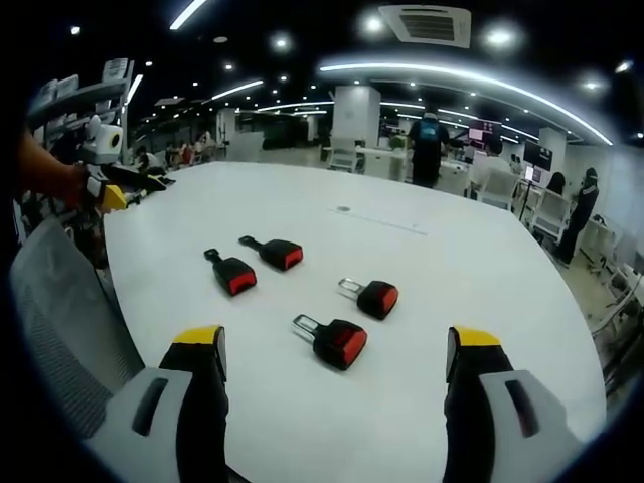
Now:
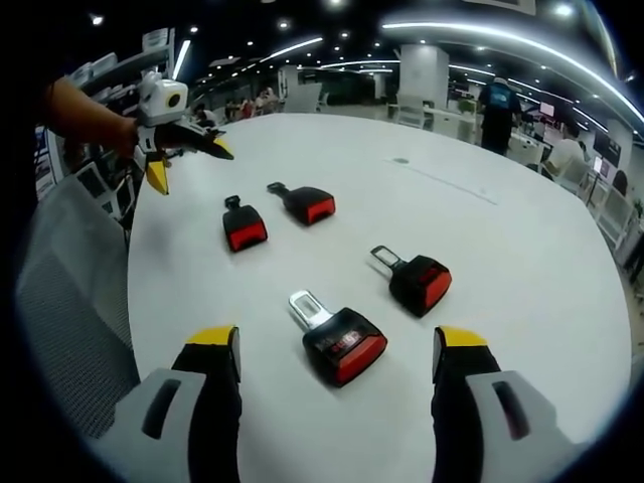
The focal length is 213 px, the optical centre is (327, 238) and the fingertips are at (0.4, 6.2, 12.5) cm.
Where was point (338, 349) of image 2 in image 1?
[340, 341]
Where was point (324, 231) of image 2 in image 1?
[298, 274]
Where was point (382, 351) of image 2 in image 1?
[365, 342]
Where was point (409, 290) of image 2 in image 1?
[371, 303]
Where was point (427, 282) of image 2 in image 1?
[382, 295]
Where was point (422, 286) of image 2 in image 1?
[379, 298]
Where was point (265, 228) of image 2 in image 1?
[254, 275]
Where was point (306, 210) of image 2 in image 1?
[284, 258]
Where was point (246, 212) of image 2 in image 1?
[233, 263]
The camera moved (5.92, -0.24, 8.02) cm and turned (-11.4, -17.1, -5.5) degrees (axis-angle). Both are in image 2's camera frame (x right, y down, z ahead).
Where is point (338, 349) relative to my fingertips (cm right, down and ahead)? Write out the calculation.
In image 1: (340, 341)
Lens distortion: small
With the camera's turn undone = (340, 341) rotated by (11.4, 17.1, 5.5) degrees = (395, 300)
Shift in x = 395 - 338 = 57 px
Pixels from centre = 395 - 327 = 68 px
Depth = (focal length · move right - pixels from centre · move ahead) / shift = (213 · 5.92 - 68 · 8.02) / 57 = (1260.96 - 545.36) / 57 = 715.6 / 57 = 12.6 cm
Right of the camera ≈ 0.7 cm
Down from the camera ≈ 7.3 cm
Offset = (right, down, depth) - fingertips = (0.7, 7.3, 12.6) - (0.4, 6.2, 12.5) = (0.3, 1.1, 0.1) cm
Is that point where the fingertips would close? maybe
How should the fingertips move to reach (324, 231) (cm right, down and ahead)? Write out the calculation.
In image 1: (298, 274)
Lens distortion: small
With the camera's turn undone = (298, 274) rotated by (11.4, 17.1, 5.5) degrees = (361, 231)
Shift in x = 361 - 324 = 37 px
Pixels from centre = 361 - 327 = 34 px
Depth = (focal length · move right - pixels from centre · move ahead) / shift = (213 · 5.92 - 34 · 8.02) / 37 = (1260.96 - 272.68) / 37 = 988.28 / 37 = 26.7 cm
Right of the camera = (x - centre x) · depth / focal length = (324 - 327) · 26.7 / 213 = -0.4 cm
Down from the camera = (y - centre y) · depth / focal length = (231 - 238) · 26.7 / 213 = -0.9 cm
Offset = (right, down, depth) - fingertips = (-0.4, -0.9, 26.7) - (0.4, 6.2, 12.5) = (-0.8, -7.1, 14.2) cm
Is that point where the fingertips would close? no
